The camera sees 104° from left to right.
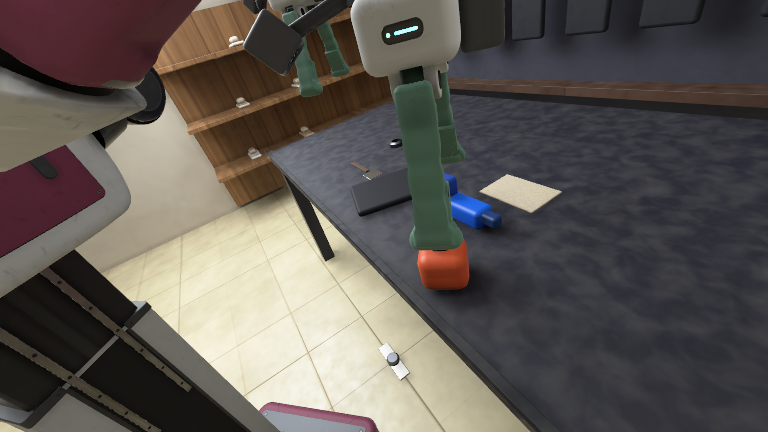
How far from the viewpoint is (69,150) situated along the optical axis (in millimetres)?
341

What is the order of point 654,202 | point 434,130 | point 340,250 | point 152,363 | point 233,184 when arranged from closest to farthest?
point 434,130 < point 152,363 < point 654,202 < point 340,250 < point 233,184

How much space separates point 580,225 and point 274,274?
1.789 metres

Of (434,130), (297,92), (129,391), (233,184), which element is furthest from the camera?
(233,184)

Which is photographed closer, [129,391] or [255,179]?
[129,391]

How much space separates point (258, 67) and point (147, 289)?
1.942 meters

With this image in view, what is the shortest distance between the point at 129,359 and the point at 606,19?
1.540 metres

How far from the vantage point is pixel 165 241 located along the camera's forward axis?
272.4 cm

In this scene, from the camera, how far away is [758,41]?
2.703ft

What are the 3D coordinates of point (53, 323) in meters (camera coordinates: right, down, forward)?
(-0.487, 0.159, 0.442)

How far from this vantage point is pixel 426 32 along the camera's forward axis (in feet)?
0.432

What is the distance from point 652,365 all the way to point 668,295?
0.434 ft

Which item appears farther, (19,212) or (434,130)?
(19,212)

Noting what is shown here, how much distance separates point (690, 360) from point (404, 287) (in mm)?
408

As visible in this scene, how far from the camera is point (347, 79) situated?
2.951 m

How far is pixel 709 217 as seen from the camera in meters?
0.558

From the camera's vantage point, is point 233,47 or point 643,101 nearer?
point 643,101

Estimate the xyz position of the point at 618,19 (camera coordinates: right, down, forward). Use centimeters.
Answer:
(82.3, -68.9, 105.1)

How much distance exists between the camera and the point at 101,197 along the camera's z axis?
365 mm

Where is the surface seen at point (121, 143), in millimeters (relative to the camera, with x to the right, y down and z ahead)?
(-2029, -561, 2317)

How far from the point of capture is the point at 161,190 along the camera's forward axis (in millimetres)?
2564

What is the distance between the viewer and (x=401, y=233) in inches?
29.45

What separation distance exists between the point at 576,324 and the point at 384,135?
1104 mm
